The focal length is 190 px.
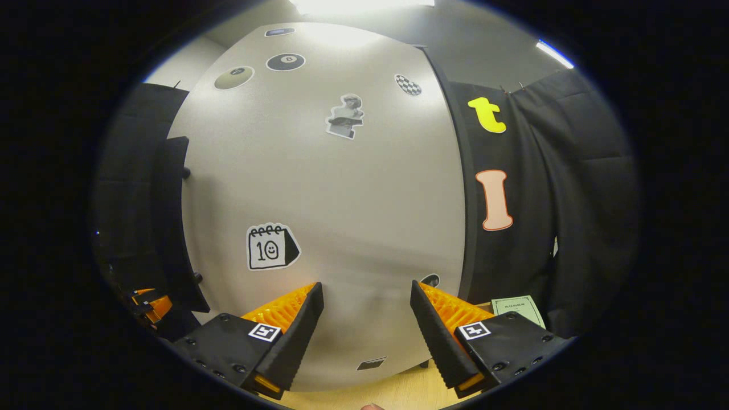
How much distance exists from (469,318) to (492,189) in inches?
29.41

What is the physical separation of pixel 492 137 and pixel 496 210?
1.298ft

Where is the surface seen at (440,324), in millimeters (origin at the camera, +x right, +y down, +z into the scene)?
(42, 73, 75)

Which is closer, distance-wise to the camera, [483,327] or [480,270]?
[483,327]

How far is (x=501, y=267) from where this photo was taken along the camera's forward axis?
0.57 meters

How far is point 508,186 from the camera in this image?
0.60m

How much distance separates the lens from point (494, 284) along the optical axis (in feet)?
1.86

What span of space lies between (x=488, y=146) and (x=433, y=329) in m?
0.87

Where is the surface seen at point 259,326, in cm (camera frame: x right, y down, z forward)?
(-5.4, 6.7, 6.0)

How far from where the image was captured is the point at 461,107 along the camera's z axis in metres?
0.69

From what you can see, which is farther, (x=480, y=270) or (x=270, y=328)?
(x=480, y=270)

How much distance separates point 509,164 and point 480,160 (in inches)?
6.26

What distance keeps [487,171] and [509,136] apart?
0.934 ft

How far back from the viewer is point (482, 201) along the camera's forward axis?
0.63 m

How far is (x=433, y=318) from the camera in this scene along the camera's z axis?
0.09m

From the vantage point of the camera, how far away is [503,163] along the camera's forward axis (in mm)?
616

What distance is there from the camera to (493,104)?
636mm

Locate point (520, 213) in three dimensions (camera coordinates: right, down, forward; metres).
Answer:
(0.674, 0.025, 0.571)

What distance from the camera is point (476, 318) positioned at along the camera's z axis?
0.07 meters

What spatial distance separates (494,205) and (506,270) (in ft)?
1.09
